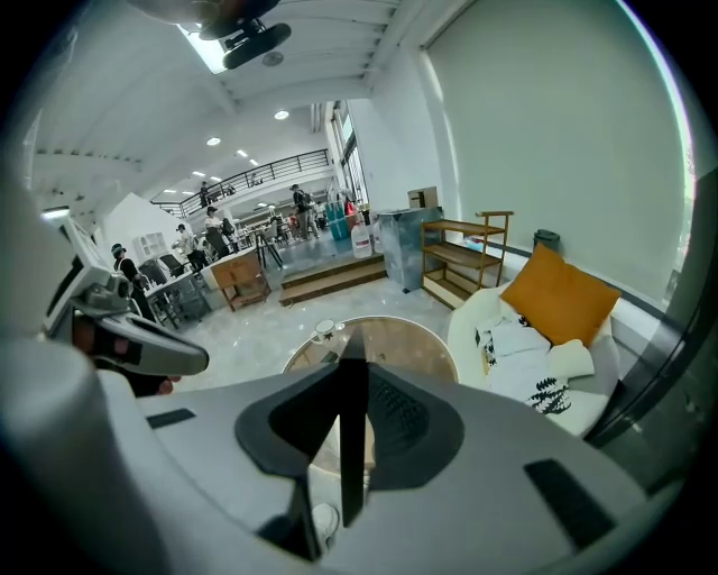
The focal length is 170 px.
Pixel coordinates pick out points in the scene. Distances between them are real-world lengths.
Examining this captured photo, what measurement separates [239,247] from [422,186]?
3.58m

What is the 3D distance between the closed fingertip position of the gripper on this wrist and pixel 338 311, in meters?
1.63

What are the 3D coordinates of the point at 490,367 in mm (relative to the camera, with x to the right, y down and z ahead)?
(644, 411, 644)

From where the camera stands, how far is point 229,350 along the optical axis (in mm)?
1412

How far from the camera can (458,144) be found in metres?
1.19

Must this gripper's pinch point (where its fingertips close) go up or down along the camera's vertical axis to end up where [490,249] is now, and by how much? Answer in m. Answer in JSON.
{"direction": "up", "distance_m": 0.356}

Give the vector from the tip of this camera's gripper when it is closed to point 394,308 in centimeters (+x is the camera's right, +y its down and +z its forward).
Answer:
(35.0, 18.5, 144.0)

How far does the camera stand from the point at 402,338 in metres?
0.71

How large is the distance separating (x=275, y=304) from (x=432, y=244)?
2.04 metres

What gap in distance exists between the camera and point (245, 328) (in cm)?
174.3

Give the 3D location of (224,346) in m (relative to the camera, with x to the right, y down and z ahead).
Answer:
(-1.425, 0.686, 1.489)

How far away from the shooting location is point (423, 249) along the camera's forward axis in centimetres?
150.1

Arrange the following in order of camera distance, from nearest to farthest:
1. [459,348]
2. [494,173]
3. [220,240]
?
[459,348] → [494,173] → [220,240]

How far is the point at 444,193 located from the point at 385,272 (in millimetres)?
1152

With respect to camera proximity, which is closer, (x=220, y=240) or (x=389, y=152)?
(x=389, y=152)

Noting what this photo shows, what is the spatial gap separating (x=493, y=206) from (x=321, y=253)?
8.884 ft

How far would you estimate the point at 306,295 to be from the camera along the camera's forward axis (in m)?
2.06

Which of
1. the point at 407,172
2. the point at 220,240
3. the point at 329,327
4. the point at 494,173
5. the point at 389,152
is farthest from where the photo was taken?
the point at 220,240

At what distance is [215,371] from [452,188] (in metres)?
2.84

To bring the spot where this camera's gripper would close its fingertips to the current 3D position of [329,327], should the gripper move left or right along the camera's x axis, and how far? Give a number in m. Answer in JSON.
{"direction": "left", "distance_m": 0.097}

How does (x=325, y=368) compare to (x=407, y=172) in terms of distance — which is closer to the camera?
(x=325, y=368)

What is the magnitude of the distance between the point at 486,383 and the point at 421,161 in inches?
78.53

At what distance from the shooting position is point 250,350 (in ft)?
4.51

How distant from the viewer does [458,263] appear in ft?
3.64

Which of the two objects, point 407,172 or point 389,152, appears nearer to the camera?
point 407,172

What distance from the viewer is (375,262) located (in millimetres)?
2447

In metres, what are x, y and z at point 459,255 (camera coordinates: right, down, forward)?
(0.799, -0.214, 1.205)
